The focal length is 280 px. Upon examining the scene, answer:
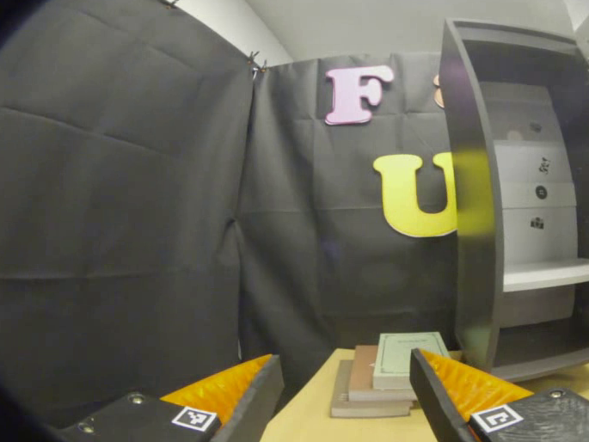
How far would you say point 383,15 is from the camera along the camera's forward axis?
165.2cm

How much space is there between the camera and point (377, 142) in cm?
95.9

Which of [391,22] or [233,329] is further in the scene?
[391,22]

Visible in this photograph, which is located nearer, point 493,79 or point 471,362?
point 471,362

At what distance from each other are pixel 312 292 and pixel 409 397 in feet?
1.882

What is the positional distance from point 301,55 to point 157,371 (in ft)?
10.189

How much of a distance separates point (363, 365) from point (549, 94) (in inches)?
44.81

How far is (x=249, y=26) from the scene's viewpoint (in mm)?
1665

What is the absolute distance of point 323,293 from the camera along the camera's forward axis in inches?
37.81

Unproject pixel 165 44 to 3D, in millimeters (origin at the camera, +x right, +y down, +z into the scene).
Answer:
(-511, -702, 711)

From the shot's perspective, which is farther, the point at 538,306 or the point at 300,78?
the point at 300,78

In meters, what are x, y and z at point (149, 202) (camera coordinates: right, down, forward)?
(-0.428, -0.058, 0.721)

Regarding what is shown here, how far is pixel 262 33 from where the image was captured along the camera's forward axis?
186.2 cm

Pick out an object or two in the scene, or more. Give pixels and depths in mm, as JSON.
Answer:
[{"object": "cabinet", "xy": [537, 199], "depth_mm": 541}]

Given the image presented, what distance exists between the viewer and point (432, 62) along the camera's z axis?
3.055ft

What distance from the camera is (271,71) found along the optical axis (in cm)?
119.1

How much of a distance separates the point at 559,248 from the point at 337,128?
3.055 feet

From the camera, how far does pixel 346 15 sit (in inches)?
68.11
